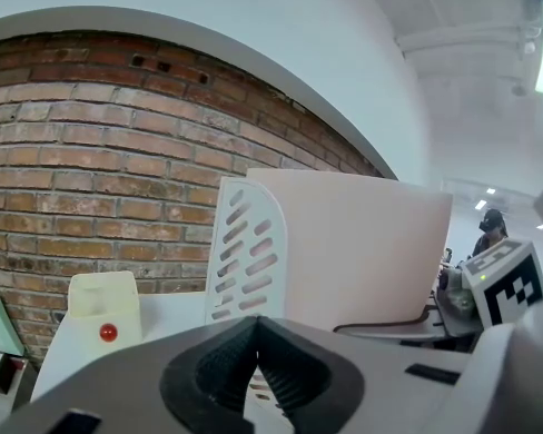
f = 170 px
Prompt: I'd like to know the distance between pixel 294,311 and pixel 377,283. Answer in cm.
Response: 8.6

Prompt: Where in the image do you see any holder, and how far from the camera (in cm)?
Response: 250,248, 18.2 cm

